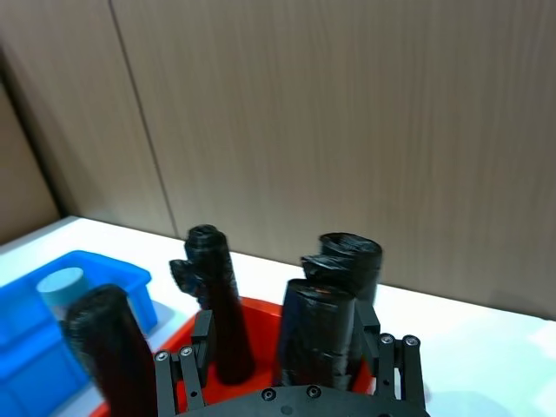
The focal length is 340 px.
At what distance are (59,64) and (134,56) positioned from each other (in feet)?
0.689

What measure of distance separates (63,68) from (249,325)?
1.933 ft

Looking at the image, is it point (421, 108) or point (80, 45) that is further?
point (80, 45)

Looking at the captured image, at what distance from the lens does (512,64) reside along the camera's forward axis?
11.46 inches

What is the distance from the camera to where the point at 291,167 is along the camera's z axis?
45.4cm

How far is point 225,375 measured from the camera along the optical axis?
330mm

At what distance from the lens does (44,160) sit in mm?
806

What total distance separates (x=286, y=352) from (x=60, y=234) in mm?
723

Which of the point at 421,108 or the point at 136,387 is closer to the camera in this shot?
the point at 136,387

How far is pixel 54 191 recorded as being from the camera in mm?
847

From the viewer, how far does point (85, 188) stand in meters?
0.762

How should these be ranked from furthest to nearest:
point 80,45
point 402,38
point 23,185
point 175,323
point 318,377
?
point 23,185, point 80,45, point 175,323, point 402,38, point 318,377

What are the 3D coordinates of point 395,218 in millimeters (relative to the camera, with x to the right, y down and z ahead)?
(142, 11, 408)

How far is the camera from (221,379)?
334 millimetres

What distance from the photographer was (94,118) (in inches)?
25.06

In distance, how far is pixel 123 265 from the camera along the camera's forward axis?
44.4cm

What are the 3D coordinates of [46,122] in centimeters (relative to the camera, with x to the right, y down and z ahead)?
(-49.6, -18.6, 73.0)

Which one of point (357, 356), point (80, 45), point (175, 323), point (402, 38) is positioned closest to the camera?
point (357, 356)

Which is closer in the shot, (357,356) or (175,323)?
(357,356)

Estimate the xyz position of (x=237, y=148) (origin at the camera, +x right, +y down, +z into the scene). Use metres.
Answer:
(-0.055, -0.087, 0.488)

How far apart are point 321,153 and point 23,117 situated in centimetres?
73.6

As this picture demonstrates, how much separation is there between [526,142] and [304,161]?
0.762ft

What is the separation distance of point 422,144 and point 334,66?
0.127m
